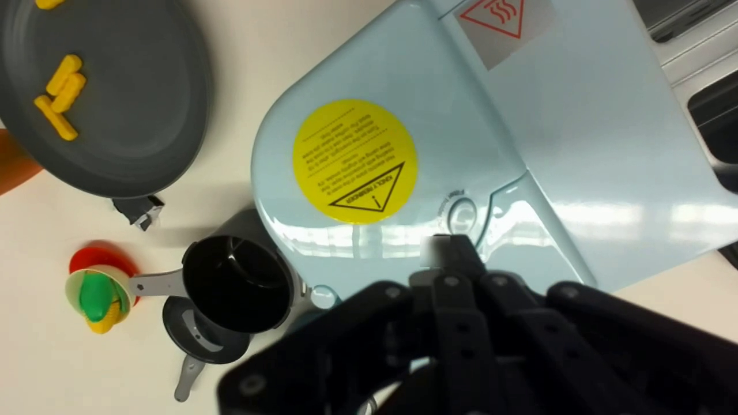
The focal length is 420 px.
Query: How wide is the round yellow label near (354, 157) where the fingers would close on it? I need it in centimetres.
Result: 6.3 centimetres
